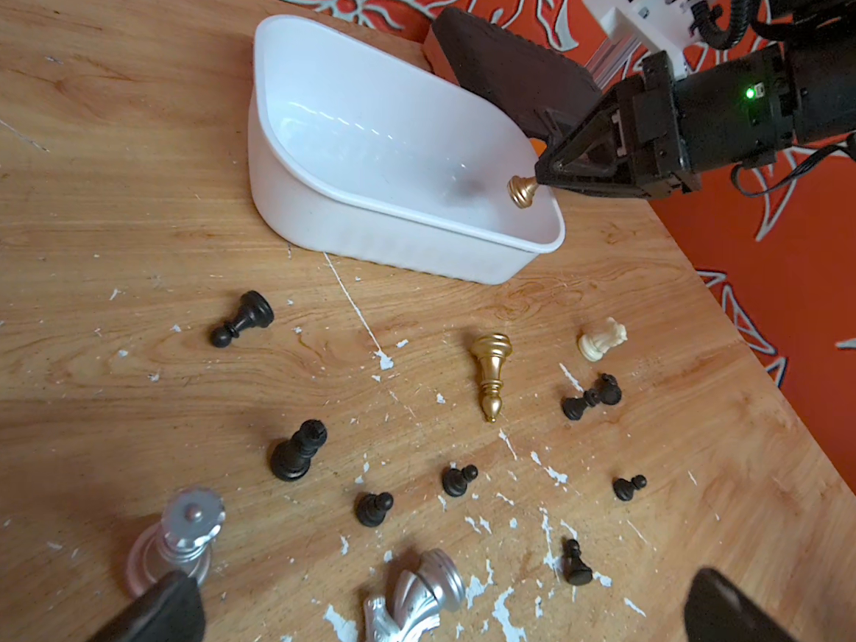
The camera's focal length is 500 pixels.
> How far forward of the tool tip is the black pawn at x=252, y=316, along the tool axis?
0.178 m ahead.
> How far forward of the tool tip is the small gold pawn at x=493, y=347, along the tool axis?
0.236 m ahead.
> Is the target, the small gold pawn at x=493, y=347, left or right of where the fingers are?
Looks like right.
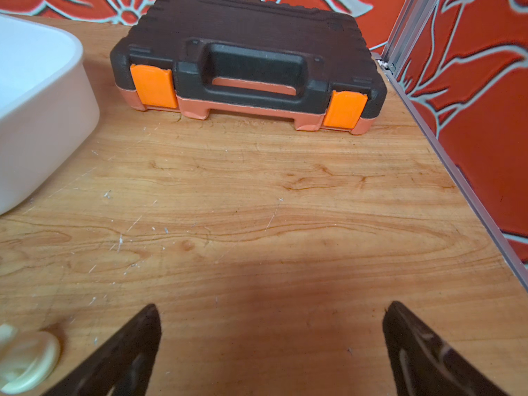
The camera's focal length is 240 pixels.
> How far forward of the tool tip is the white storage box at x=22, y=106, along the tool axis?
0.089 m ahead.
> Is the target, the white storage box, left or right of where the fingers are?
Looks like left.
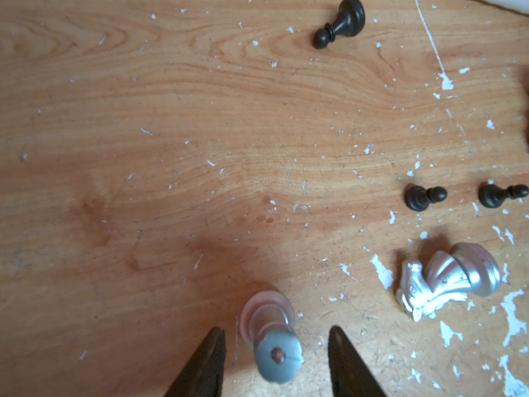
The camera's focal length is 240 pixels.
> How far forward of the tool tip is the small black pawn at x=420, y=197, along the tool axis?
0.071 m ahead.
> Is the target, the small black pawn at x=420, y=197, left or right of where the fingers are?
Looks like right.
